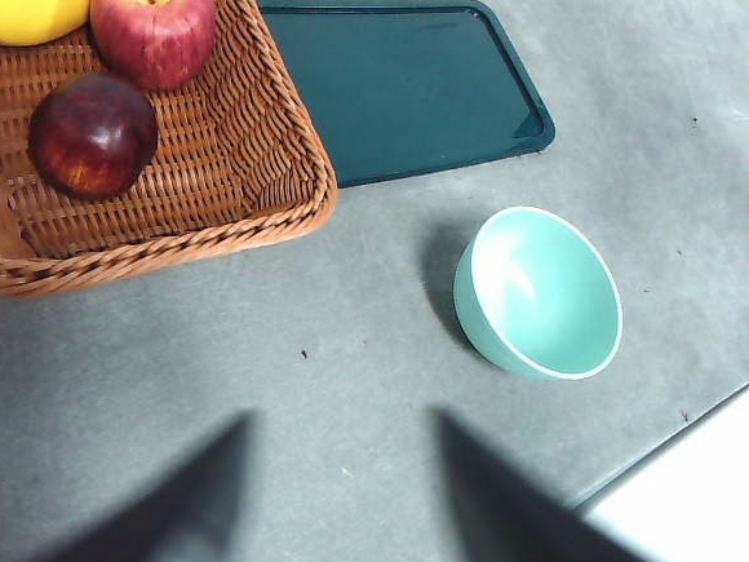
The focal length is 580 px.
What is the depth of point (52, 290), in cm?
26.4
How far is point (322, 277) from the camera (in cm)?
38.6
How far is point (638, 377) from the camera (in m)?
0.47
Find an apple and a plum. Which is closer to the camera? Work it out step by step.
Apple: at (156, 26), depth: about 32.2 cm
Plum: at (92, 135), depth: about 29.2 cm
Comparison: 29.2 < 32.2
Closer to the camera: plum
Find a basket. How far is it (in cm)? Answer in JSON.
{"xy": [182, 204], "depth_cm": 35.8}
